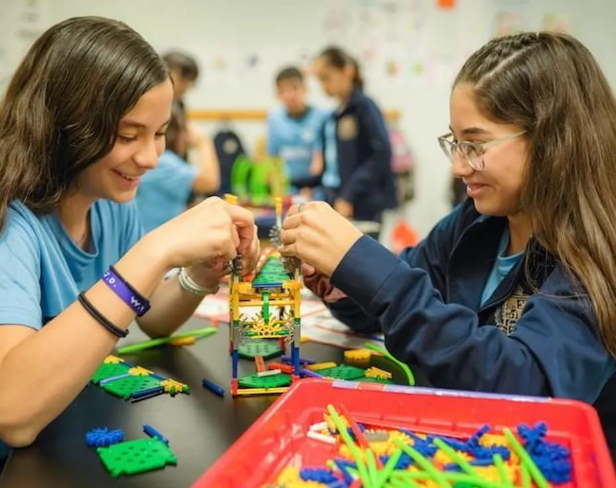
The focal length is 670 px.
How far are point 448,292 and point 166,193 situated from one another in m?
1.61

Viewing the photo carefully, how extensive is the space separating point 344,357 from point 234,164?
3.48 metres

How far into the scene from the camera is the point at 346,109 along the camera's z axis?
11.3 ft

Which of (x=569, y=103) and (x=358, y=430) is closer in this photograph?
(x=358, y=430)

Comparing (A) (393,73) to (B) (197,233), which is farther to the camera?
(A) (393,73)

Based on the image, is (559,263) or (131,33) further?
(131,33)

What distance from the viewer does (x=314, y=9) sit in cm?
438

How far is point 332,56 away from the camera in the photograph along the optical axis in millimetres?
3439

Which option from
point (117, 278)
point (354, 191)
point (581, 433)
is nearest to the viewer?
point (581, 433)

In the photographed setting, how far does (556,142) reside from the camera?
0.90 meters

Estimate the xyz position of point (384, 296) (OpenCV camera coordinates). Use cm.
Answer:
(9, 6, 80)

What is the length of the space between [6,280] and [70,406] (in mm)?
183

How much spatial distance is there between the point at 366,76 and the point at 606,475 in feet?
13.6

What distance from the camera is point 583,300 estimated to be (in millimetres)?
809

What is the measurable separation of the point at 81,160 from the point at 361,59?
3.71 meters

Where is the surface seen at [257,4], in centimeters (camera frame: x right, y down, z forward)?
(-33, -156, 435)

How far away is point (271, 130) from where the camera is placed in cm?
439

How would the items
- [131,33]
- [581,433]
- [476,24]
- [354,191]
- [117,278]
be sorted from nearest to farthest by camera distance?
[581,433], [117,278], [131,33], [354,191], [476,24]

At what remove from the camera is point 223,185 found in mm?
4445

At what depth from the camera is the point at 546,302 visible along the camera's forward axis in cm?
82

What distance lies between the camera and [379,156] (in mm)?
3436

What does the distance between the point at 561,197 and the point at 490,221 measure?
197 mm

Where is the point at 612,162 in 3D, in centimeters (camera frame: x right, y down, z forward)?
(42, -11, 91)
